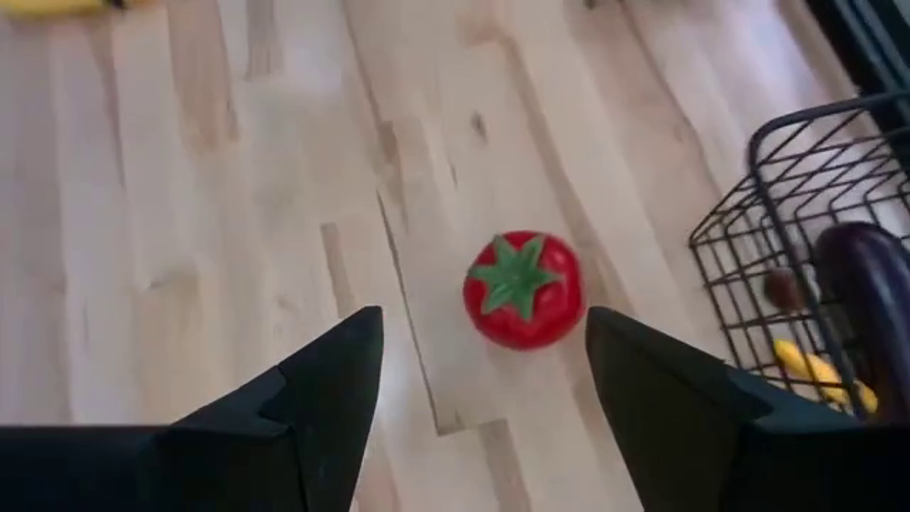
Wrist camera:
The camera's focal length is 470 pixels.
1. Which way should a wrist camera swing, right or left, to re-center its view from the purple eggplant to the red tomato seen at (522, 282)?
left
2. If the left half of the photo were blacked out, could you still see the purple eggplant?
yes
